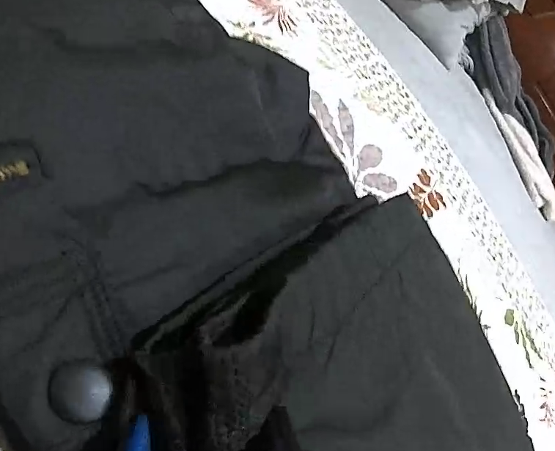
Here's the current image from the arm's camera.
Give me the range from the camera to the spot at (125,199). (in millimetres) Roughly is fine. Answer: 148 millimeters.
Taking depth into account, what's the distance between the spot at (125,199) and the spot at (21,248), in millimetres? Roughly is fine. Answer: 41 millimeters.
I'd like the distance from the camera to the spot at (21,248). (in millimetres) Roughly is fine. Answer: 117 millimeters.
